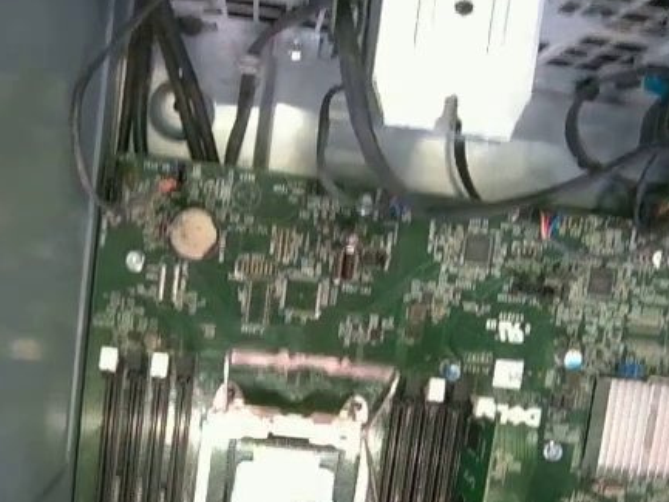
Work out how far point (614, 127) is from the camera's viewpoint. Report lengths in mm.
298mm or so.
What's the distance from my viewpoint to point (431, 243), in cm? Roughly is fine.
That's 27cm.
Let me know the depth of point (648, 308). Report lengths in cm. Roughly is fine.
Estimated at 29cm.
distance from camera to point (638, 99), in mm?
The camera is 301mm from point (638, 99).
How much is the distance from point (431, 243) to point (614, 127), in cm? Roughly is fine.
About 11cm, straight-line.
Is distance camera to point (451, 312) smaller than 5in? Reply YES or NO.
NO
